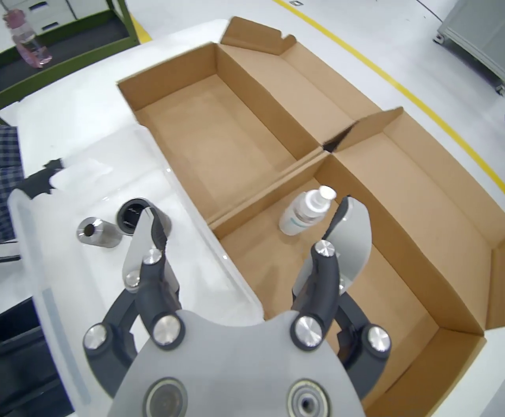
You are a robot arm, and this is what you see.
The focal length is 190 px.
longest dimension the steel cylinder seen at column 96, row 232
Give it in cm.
Around 6.0 cm.
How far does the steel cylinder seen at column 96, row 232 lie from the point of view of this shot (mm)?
Around 250 mm.
